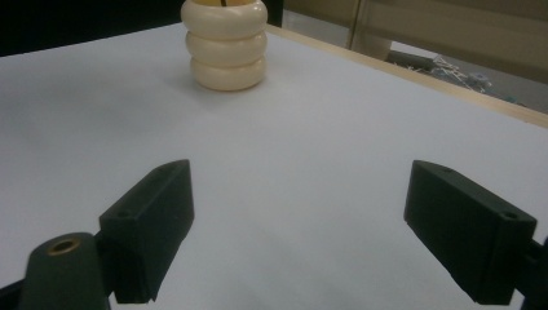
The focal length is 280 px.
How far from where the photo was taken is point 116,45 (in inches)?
18.18

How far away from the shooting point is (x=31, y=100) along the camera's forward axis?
32.9cm

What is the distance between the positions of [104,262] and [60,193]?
8.22 inches

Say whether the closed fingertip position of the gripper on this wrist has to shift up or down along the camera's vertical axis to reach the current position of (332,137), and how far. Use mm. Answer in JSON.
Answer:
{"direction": "up", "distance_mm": 25}

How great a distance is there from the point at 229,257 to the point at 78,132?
0.713ft

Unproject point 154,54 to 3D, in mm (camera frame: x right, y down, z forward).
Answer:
(-188, -158, 441)

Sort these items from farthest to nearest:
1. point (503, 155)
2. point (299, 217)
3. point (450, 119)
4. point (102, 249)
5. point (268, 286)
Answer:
point (450, 119)
point (503, 155)
point (299, 217)
point (268, 286)
point (102, 249)

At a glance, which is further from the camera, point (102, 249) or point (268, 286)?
point (268, 286)

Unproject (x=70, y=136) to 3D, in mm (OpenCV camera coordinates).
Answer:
(-205, -19, 282)

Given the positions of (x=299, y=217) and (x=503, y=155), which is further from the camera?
(x=503, y=155)

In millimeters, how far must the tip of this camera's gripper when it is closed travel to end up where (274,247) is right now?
104

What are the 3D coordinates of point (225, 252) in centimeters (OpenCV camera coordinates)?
(-3.3, 6.8, 19.4)

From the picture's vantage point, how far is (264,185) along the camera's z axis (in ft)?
0.796

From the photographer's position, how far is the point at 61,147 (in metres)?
0.268

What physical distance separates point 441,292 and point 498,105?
351 millimetres

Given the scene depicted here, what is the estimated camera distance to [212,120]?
1.021ft

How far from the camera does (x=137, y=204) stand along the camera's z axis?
0.232 feet

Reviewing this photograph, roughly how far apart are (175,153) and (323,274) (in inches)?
6.79

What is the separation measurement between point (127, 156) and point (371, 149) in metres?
0.237

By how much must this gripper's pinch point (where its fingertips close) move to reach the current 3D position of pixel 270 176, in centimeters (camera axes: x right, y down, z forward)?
(-1.1, 1.3, 13.9)

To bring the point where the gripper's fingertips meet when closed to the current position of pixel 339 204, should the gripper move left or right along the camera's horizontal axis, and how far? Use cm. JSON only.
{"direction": "right", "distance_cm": 4.5}

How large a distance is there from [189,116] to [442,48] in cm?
146.3

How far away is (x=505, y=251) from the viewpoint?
68mm

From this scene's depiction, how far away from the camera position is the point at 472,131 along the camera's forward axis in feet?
1.031

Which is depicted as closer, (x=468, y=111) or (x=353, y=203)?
(x=353, y=203)

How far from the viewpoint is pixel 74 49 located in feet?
1.454

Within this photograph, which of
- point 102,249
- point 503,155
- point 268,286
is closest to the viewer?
point 102,249
